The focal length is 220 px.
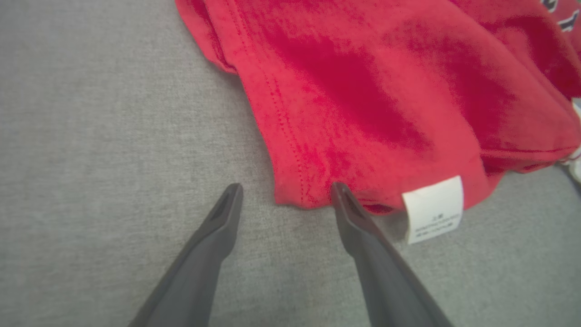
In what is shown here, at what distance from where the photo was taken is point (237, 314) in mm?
96

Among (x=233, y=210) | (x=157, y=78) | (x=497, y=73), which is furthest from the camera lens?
(x=157, y=78)

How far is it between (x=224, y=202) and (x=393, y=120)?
9.1 cm

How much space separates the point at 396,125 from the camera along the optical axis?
113 mm

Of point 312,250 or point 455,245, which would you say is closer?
point 312,250

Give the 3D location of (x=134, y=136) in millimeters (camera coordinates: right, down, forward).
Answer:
(-80, -19, 112)

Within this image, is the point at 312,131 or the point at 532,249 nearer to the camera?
the point at 312,131

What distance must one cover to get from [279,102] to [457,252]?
13.8 centimetres

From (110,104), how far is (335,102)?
122 millimetres

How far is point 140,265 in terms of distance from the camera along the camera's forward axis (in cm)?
9.3

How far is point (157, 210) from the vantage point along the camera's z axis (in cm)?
10.2

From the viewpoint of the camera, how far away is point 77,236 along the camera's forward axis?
9.0cm

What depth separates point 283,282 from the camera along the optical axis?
10.5 centimetres

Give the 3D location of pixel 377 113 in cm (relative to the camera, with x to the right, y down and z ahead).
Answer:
(4.6, -3.2, 11.7)

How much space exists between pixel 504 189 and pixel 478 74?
0.103 metres

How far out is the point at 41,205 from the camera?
0.091 metres

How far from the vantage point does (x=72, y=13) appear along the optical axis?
14.1 cm

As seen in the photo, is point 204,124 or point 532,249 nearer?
point 204,124

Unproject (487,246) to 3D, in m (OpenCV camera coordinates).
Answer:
(0.127, 0.048, 0.140)

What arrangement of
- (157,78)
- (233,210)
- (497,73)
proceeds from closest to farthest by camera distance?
(233,210)
(497,73)
(157,78)

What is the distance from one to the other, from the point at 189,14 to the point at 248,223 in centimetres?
13.8

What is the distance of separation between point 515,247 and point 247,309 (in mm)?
180

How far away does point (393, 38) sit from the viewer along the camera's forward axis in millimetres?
116
